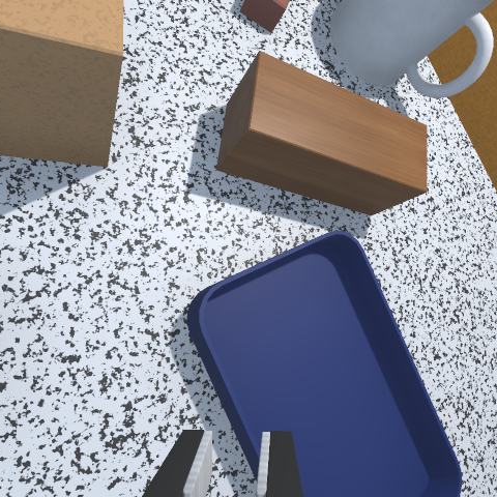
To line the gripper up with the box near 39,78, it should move 3 in to the left and 4 in up.
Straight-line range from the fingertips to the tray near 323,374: 6 in.
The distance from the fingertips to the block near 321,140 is 6 in.
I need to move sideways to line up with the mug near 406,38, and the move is 4 in to the right.
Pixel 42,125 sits 6 in from the gripper's fingertips.
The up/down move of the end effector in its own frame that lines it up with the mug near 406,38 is 7 in up.
